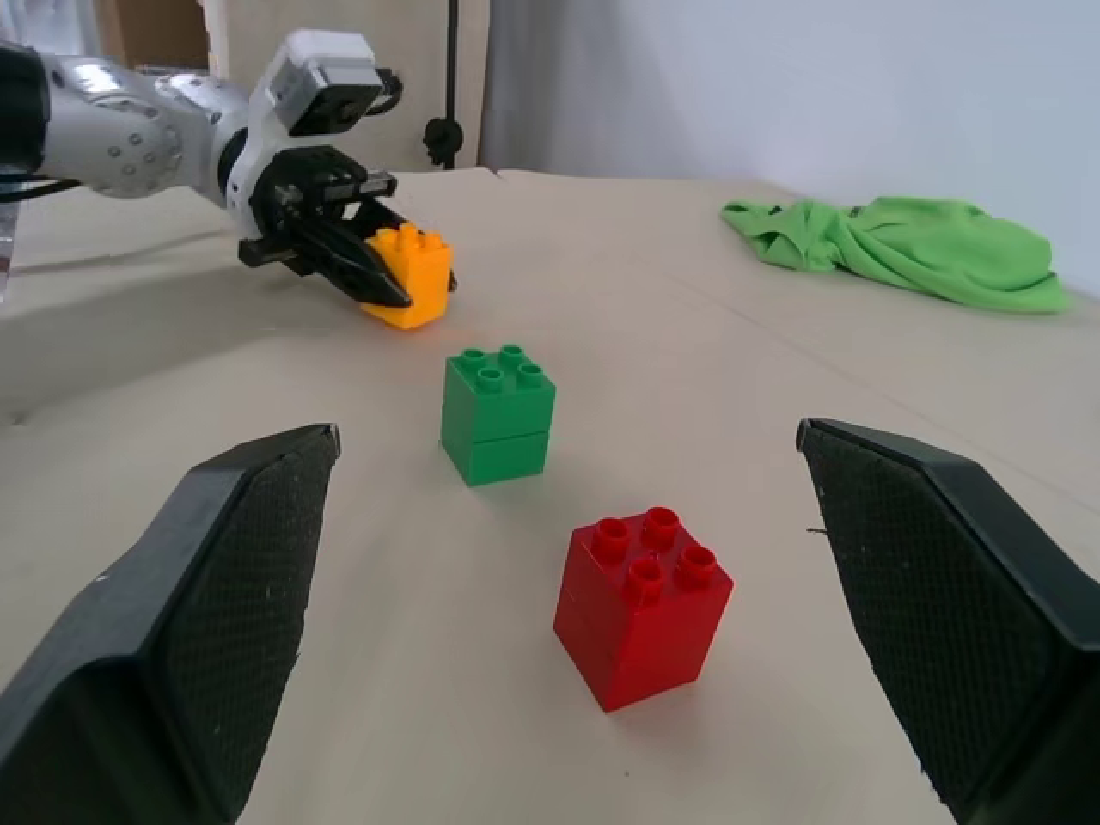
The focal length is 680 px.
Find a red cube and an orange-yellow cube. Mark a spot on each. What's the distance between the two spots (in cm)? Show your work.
Red cube: at (643, 597), depth ≈ 16.3 cm
Orange-yellow cube: at (418, 258), depth ≈ 34.9 cm
Gap across the image ≈ 15.1 cm
Depth gap = 34.9 - 16.3 = 18.6 cm
Distance = √(gap across the image² + depth gap²) = √(15.1² + 18.6²) = 24.0 cm
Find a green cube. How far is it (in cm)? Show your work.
Pixel: (502, 459)
Edge pixels: (454, 463), (545, 456)
Size in the image = √((545 - 454)² + (463 - 456)²) = 91 px
Actual size ≈ 3.6 cm
Distance from the camera = focal length · actual size / size in the image = 680 · 3.6 / 91 = 26.9 cm
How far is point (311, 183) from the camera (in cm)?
34.2
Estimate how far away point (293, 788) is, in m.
0.150
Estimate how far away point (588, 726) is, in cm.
17.4
